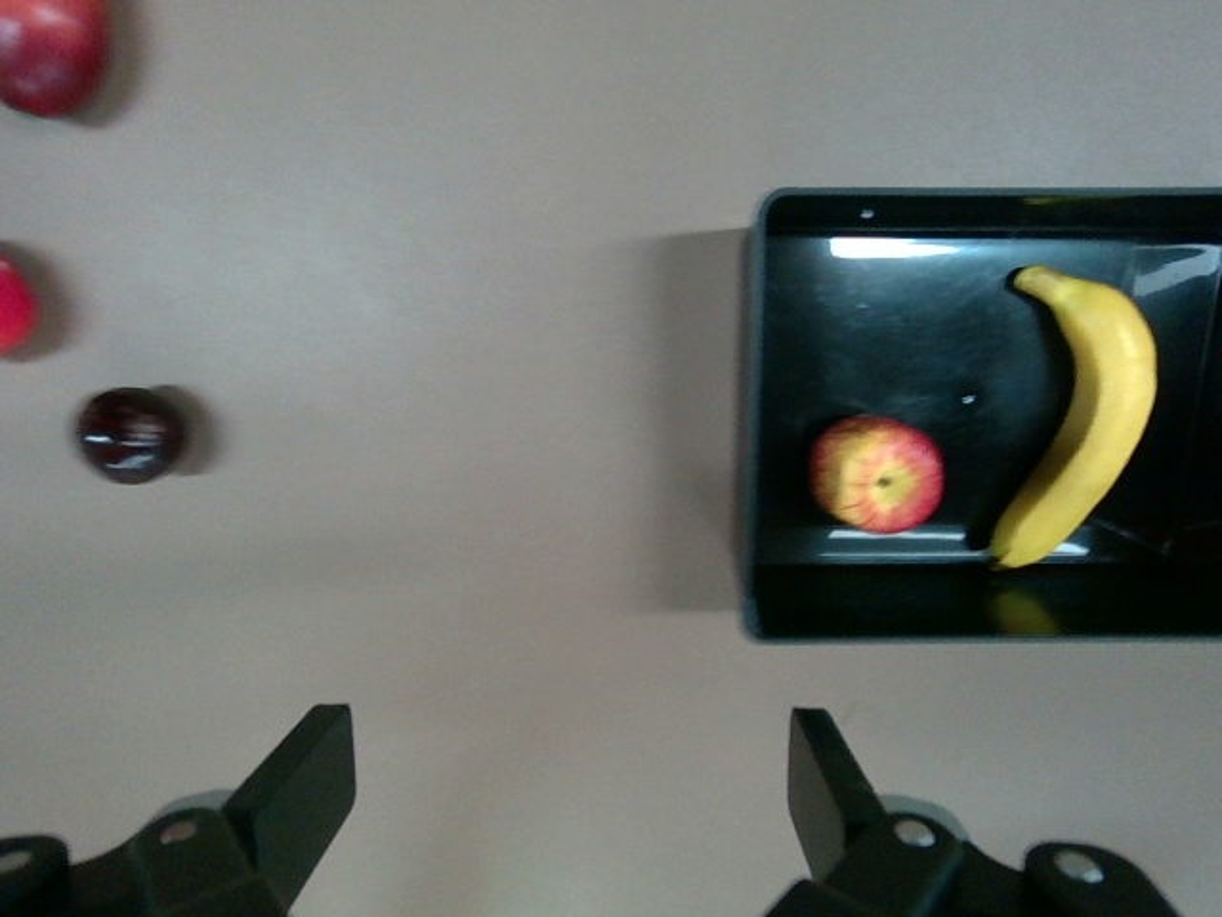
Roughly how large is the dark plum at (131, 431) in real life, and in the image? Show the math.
Actual span: about 5.7 cm
Opposite edges: (108, 478), (150, 395)
Apparent span = sqrt((150 - 108)^2 + (478 - 395)^2) = 93 px
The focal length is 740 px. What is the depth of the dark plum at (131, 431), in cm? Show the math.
Distance from the camera = focal length * actual span / apparent span = 740 * 5.7 / 93 = 45.4 cm
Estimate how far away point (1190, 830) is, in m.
0.556
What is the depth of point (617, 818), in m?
0.560
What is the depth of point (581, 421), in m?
0.490
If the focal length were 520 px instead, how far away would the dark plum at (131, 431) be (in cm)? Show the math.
Distance from the camera = focal length * actual span / apparent span = 520 * 5.7 / 93 = 31.9 cm
